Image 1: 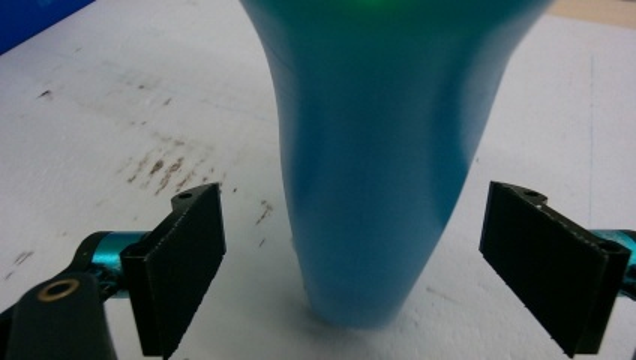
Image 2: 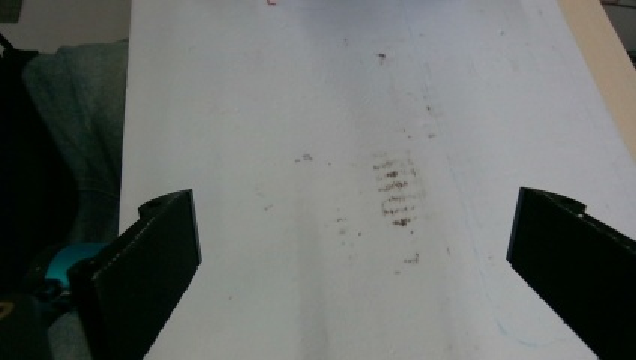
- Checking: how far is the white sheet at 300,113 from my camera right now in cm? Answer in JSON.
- {"value_cm": 31.7}
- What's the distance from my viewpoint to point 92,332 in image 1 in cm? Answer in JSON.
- {"value_cm": 4.8}
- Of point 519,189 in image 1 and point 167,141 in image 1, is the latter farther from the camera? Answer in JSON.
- {"value": true}
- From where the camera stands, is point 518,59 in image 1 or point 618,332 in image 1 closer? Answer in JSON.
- {"value": "point 618,332 in image 1"}
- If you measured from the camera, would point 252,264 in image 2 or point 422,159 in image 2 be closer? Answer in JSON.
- {"value": "point 252,264 in image 2"}
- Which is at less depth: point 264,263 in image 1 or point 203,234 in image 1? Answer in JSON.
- {"value": "point 203,234 in image 1"}
